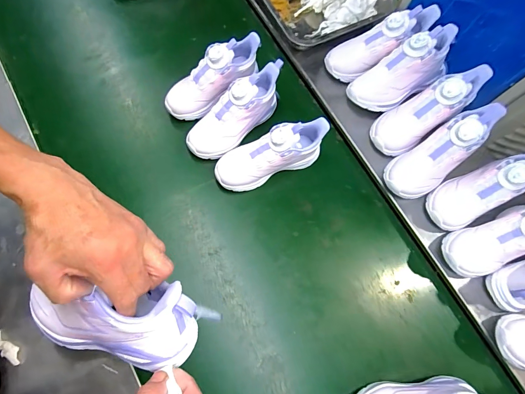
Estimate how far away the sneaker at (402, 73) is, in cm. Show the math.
Edges: (357, 105), (457, 27)
Physical size across the line of sight ≈ 24.4 cm
Apparent size = √((457 − 357)² + (105 − 27)²) = 127 px
Focal length ≈ 310 px
Distance = focal length × physical size / apparent size = 310 × 24.4 / 127 = 59.6 cm
